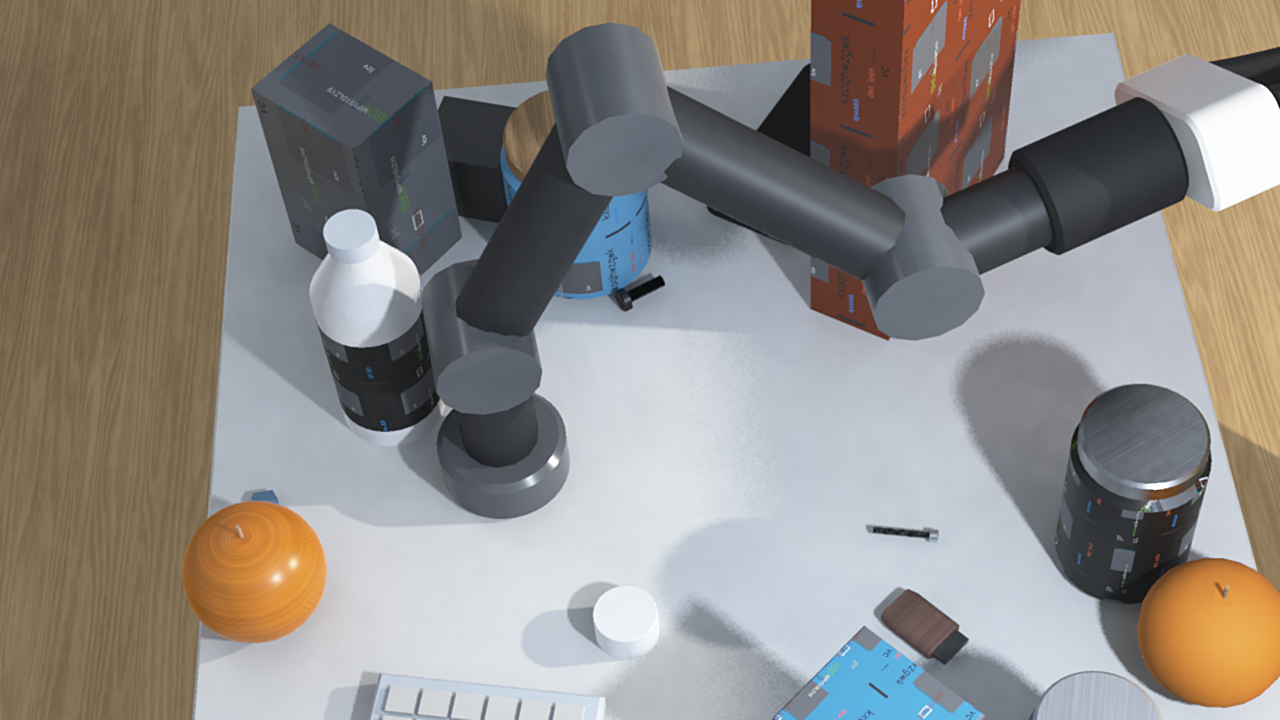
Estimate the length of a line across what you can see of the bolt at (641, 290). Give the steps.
Actual size: about 3.5 cm
Edge pixels: (617, 303), (663, 279)
Size in pixels = sqrt((663 - 617)^2 + (303 - 279)^2) = 52 px
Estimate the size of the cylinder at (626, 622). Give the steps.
Actual size: about 4.1 cm
Edge pixels: (626, 586), (626, 658)
Size in pixels = 658 - 586 = 72 px
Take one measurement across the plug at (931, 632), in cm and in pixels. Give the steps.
Actual size: about 4.6 cm
Edge pixels: (893, 602), (957, 652)
Size in pixels = sqrt((957 - 893)^2 + (652 - 602)^2) = 81 px
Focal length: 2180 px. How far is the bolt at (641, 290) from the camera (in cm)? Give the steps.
Depth = focal length * actual size / size in pixels = 2180 * 3.5 / 52 = 146.7 cm
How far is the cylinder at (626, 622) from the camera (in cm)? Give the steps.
Depth = focal length * actual size / size in pixels = 2180 * 4.1 / 72 = 124.1 cm
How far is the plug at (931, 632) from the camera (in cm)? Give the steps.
Depth = focal length * actual size / size in pixels = 2180 * 4.6 / 81 = 123.8 cm
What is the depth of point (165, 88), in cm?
250.7
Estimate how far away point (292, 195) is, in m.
1.41
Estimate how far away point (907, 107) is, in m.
1.22
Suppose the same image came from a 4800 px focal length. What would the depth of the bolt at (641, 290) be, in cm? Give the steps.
Depth = focal length * actual size / size in pixels = 4800 * 3.5 / 52 = 323.1 cm
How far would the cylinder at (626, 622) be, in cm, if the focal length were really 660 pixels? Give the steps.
Depth = focal length * actual size / size in pixels = 660 * 4.1 / 72 = 37.6 cm
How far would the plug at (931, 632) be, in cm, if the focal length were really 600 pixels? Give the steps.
Depth = focal length * actual size / size in pixels = 600 * 4.6 / 81 = 34.1 cm
